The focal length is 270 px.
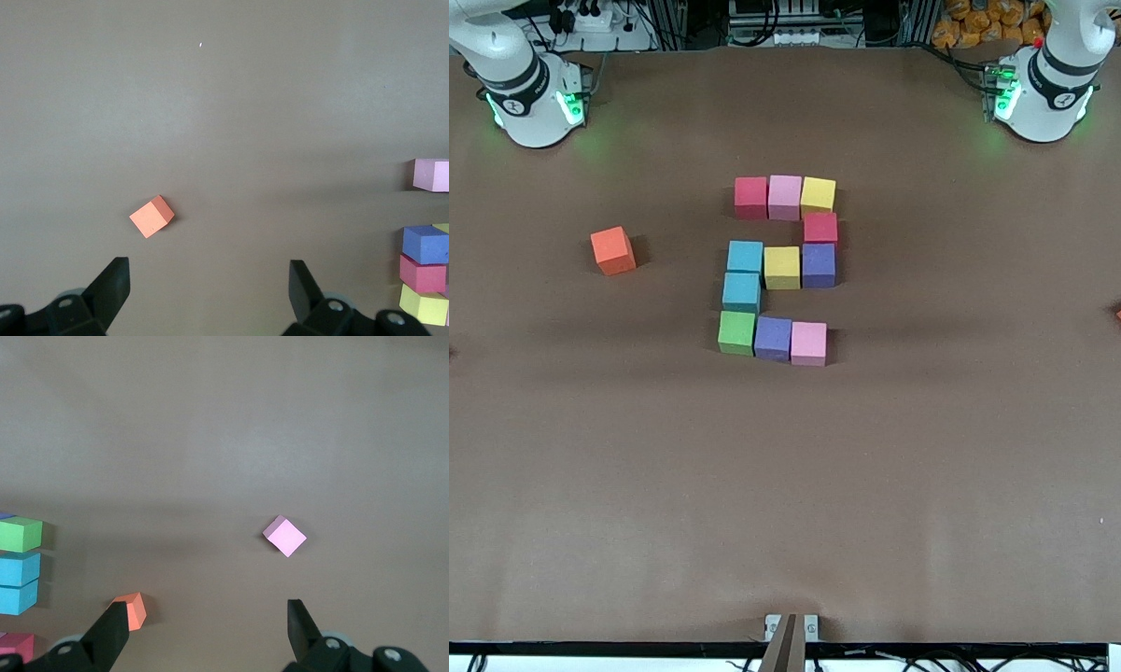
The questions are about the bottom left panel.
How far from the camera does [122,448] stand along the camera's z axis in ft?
1.986

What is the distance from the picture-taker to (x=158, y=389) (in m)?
0.593

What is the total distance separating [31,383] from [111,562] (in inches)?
17.03

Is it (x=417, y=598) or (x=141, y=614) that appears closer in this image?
(x=141, y=614)

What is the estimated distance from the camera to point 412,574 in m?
0.654

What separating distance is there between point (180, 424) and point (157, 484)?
0.469ft

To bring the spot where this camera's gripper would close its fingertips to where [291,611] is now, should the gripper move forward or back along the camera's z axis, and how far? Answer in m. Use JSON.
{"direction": "back", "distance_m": 0.022}

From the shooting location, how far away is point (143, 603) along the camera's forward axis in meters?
0.647

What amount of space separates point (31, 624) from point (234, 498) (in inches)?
22.61

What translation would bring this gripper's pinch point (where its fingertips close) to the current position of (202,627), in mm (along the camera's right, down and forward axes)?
(-45, 239, 493)

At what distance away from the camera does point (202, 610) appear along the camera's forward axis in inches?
25.67

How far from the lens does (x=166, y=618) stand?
0.652m

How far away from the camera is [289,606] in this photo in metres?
0.146

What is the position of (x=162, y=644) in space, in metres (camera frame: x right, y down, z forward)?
(-0.154, 0.342, 0.660)

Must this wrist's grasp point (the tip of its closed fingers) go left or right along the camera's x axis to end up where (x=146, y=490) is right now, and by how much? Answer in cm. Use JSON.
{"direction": "left", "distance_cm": 16.9}

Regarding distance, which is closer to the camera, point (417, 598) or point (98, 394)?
point (98, 394)

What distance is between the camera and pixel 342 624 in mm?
664

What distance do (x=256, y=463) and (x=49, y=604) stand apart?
59.3 centimetres

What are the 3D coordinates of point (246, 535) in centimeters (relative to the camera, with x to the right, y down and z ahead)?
(4.6, 7.2, 63.4)

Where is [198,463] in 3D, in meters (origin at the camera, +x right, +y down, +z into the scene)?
(-0.061, -0.093, 0.613)

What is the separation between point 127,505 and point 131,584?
0.189 m

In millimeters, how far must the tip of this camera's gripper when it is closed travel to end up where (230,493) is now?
467

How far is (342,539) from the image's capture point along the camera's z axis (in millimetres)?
640

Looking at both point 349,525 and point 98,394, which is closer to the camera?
point 98,394

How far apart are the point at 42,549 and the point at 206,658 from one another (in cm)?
47.1
